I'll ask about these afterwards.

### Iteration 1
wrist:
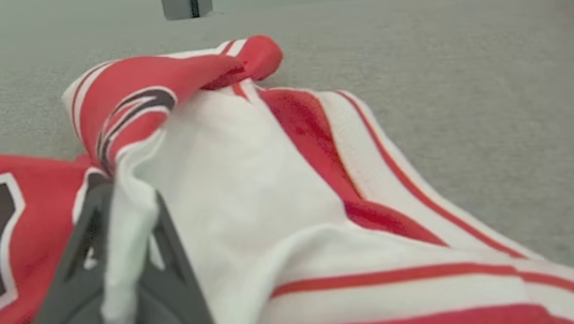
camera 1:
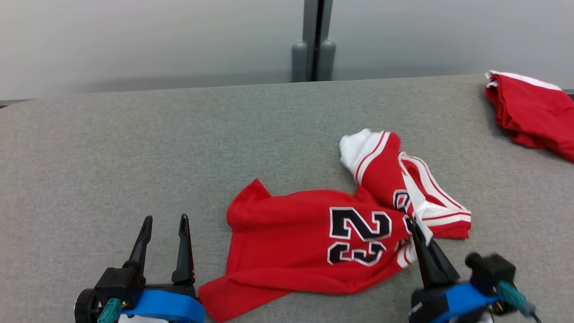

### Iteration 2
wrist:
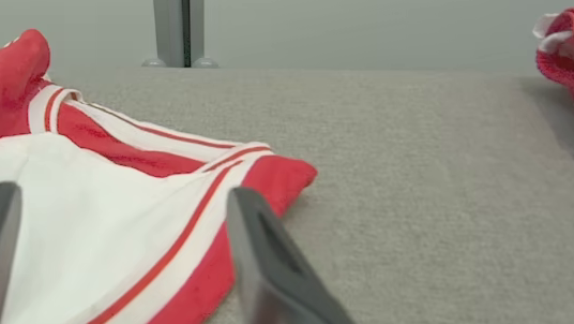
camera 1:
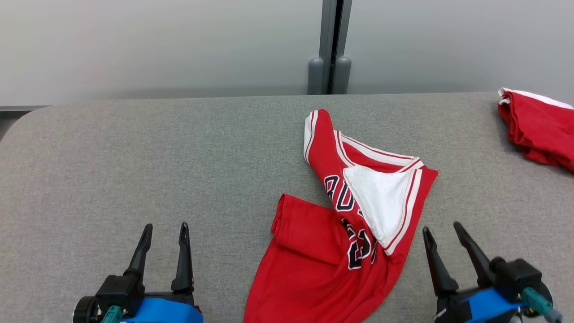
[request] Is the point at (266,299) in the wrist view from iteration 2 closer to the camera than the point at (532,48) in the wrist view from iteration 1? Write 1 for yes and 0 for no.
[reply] 1
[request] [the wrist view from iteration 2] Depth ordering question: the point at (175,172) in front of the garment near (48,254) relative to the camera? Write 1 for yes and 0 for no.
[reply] 0
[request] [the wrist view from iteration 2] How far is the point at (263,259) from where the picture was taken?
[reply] Roughly 0.089 m.
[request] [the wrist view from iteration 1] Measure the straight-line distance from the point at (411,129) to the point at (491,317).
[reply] Roughly 0.109 m.
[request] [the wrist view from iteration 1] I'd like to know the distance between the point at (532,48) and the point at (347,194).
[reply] Roughly 0.161 m.
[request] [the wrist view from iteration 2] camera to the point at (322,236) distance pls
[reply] Roughly 0.242 m.
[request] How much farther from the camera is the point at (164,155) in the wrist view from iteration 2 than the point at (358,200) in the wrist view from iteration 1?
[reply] 0.080 m.
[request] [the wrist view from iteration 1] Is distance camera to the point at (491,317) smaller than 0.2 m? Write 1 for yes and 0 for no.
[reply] 1
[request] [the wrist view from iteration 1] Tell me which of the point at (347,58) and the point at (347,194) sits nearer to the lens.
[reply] The point at (347,194).
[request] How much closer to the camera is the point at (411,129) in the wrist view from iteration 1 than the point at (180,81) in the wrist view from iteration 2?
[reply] 0.134 m.
